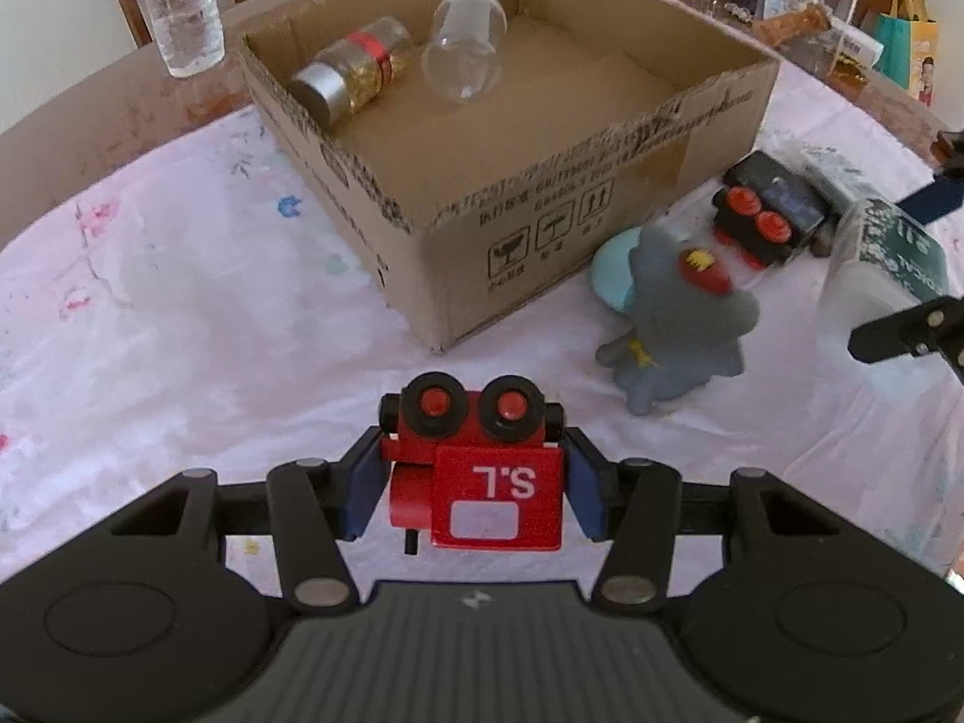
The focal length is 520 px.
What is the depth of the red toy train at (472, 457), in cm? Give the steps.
Actual size ~ 4.2 cm
Endpoints: (471, 392), (475, 549)
Apparent size = sqrt((475 - 471)**2 + (549 - 392)**2) = 157 px
Distance from the camera = focal length * actual size / apparent size = 520 * 4.2 / 157 = 13.9 cm
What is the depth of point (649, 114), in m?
0.196
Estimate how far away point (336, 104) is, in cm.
27.7
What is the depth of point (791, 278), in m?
0.246
